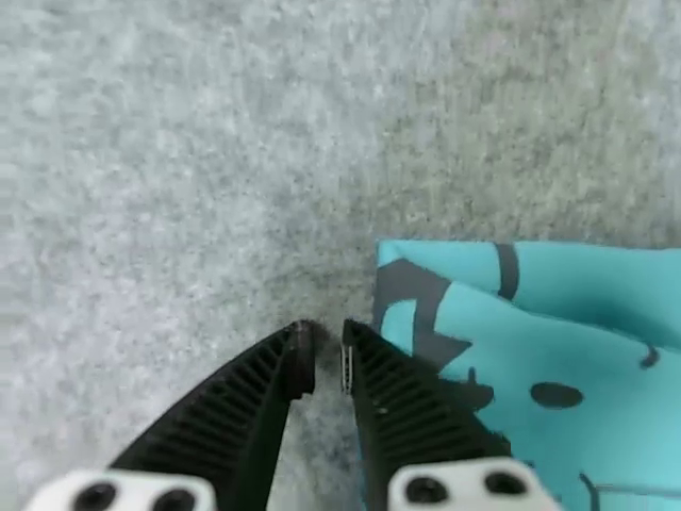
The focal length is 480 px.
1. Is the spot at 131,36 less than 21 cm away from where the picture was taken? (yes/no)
yes
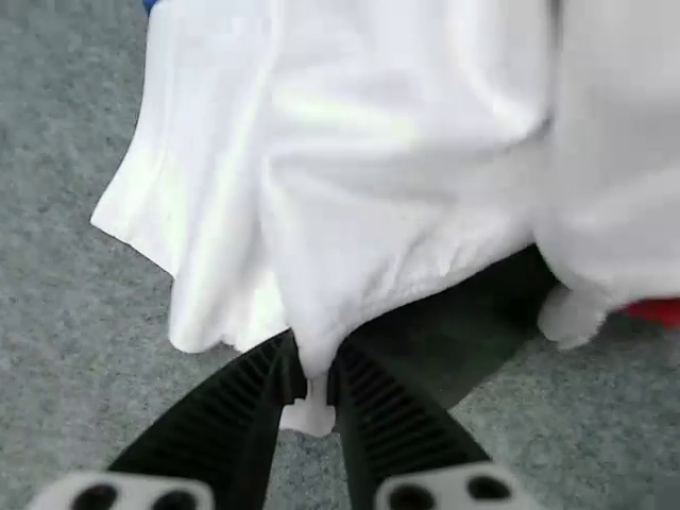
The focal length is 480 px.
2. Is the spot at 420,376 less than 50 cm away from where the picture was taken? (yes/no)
yes
